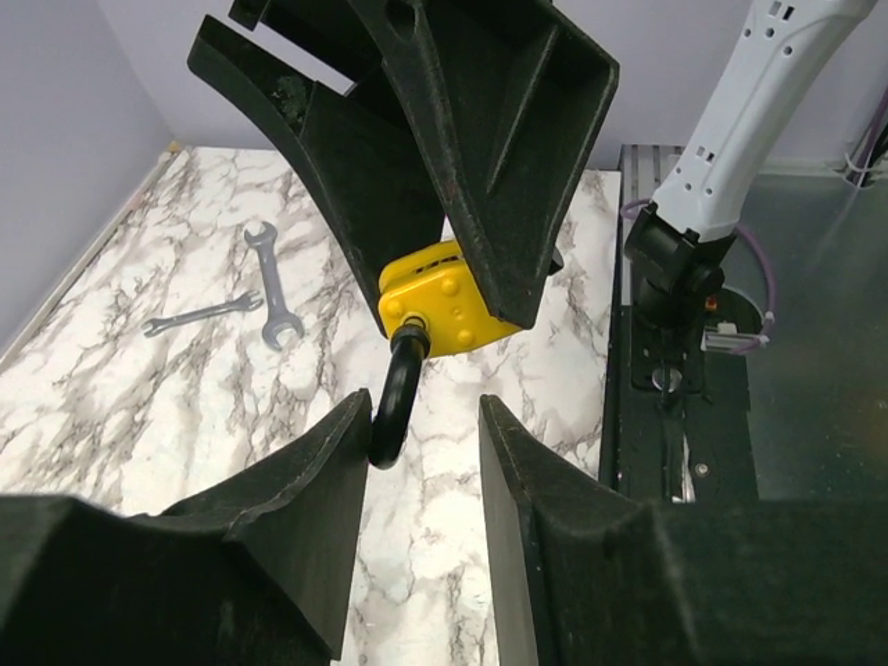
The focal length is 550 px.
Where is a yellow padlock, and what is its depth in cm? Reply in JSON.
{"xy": [430, 285], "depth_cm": 15.5}
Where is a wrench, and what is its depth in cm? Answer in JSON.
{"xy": [282, 318], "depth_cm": 65.9}
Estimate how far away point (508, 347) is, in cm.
60.6
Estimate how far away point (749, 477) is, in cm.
49.1
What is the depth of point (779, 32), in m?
0.37
